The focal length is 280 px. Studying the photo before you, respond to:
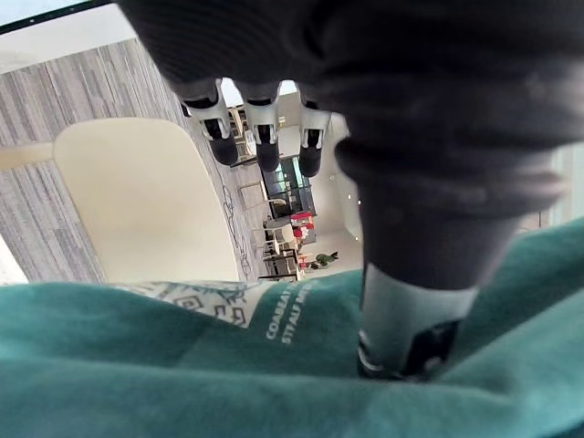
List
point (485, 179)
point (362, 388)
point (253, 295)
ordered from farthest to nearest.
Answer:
point (253, 295), point (362, 388), point (485, 179)

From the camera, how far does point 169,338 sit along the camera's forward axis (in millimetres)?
116

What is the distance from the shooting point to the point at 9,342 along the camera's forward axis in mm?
99

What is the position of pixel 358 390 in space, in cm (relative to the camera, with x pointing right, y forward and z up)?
(1.5, 6.9, -4.1)

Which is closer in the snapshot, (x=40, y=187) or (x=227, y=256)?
(x=227, y=256)

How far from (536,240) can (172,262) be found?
43.9 cm

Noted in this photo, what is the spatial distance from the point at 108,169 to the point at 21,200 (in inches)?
32.71

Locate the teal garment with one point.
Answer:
[182,364]

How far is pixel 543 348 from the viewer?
7.0 centimetres

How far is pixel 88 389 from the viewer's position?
79 mm

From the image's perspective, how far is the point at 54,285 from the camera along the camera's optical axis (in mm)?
126

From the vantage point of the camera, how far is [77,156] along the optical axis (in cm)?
35.8

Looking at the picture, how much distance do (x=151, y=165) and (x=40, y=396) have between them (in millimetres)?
380

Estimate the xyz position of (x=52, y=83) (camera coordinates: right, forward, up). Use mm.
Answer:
(-1014, 1130, 586)

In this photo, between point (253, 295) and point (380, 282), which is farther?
point (253, 295)

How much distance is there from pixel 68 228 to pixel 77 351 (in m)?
1.239

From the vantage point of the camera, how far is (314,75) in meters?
0.058

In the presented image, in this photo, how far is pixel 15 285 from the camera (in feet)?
0.415
